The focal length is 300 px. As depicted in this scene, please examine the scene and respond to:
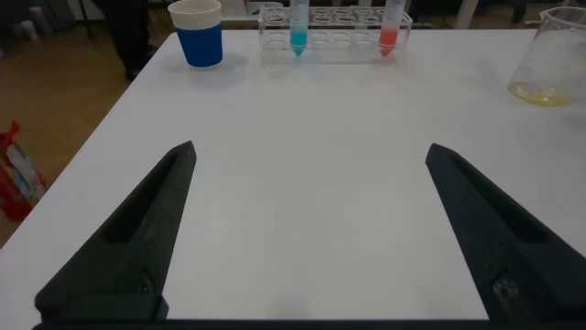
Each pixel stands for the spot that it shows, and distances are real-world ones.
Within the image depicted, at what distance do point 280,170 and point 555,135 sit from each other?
0.34 meters

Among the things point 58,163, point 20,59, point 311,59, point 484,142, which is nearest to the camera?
point 484,142

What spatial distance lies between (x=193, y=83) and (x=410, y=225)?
1.176 feet

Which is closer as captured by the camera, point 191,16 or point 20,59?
point 191,16

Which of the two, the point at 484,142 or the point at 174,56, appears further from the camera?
the point at 174,56

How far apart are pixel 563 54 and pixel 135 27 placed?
2.01 m

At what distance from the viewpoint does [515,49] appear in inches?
21.51

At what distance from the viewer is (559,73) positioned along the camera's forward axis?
0.37 meters

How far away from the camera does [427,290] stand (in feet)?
0.73

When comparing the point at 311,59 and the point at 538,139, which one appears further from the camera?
the point at 311,59

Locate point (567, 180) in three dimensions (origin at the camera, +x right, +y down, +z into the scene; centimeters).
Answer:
(29.0, 1.7, 30.5)

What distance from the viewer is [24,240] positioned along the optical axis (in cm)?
25.3

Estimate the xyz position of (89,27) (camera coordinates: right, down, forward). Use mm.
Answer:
(-1708, -1176, 2513)

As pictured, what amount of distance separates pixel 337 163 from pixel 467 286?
0.16 metres

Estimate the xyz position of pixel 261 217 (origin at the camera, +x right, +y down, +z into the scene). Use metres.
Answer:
(-0.024, 0.049, 0.271)

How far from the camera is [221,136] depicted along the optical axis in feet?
1.17

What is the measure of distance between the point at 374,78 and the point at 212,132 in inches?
10.43

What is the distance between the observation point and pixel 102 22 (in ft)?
8.97

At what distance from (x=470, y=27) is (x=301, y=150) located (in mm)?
3102

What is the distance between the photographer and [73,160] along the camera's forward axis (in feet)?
1.07

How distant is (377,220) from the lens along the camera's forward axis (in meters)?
0.27

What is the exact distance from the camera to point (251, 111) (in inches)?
15.50

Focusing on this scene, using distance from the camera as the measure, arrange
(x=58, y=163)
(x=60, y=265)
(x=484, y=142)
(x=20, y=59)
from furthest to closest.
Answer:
(x=20, y=59) > (x=58, y=163) > (x=484, y=142) > (x=60, y=265)
